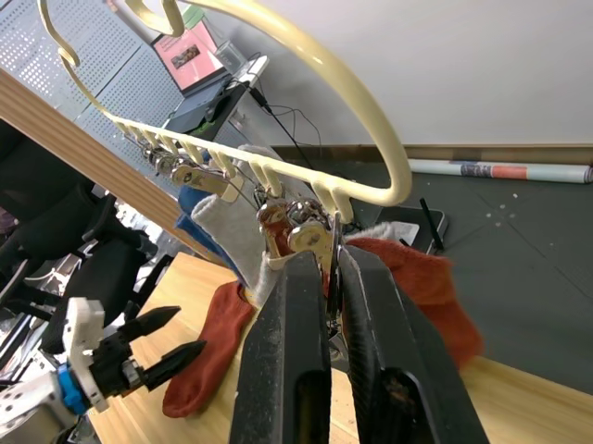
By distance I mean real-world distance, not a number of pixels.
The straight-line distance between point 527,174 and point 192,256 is 974mm.
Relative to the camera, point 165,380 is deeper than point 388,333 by 329mm.
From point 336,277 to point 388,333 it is 31mm.
